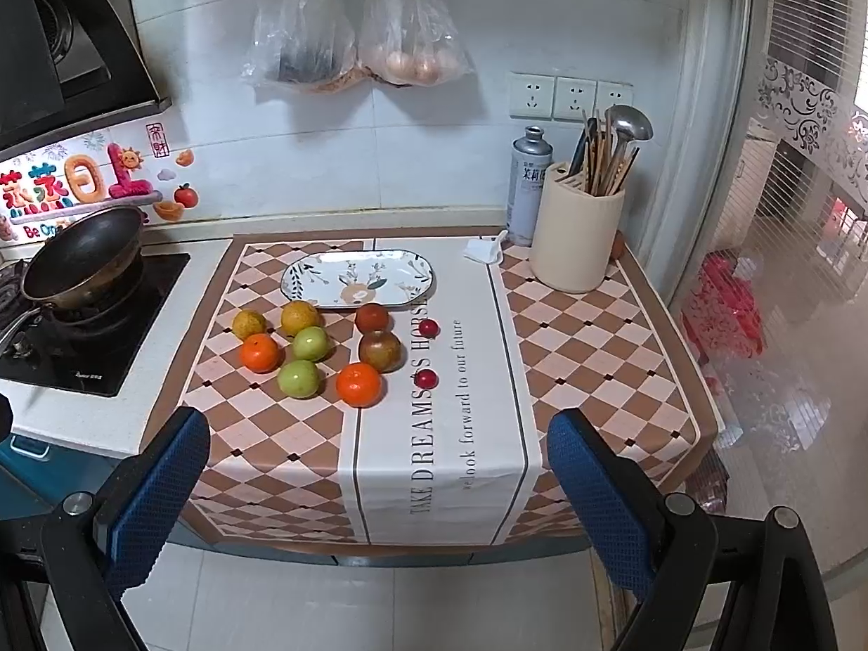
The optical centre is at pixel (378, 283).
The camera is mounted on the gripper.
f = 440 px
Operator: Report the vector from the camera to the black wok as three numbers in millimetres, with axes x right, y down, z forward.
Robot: (-669, -56, 821)
